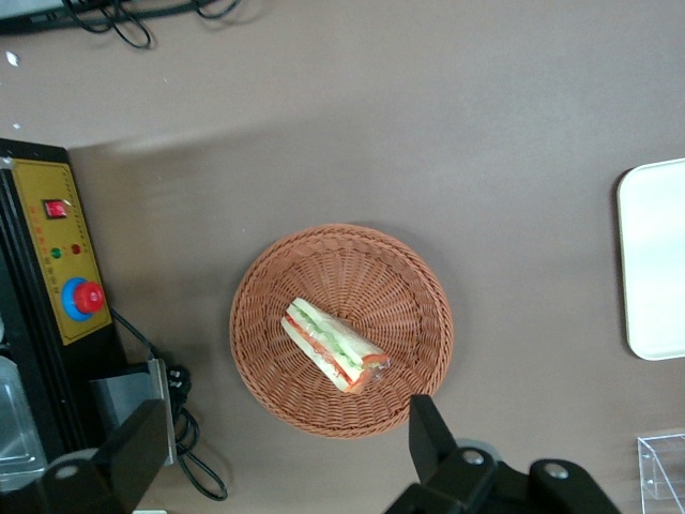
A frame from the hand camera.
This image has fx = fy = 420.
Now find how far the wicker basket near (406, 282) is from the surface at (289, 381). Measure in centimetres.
22.1 centimetres
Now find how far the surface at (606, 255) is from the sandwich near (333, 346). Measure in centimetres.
38.5 centimetres
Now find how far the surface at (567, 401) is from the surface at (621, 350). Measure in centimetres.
10.1 centimetres
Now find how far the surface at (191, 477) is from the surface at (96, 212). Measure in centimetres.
42.7 centimetres
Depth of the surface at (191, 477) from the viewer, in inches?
25.4 inches
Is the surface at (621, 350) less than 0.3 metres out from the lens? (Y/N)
N
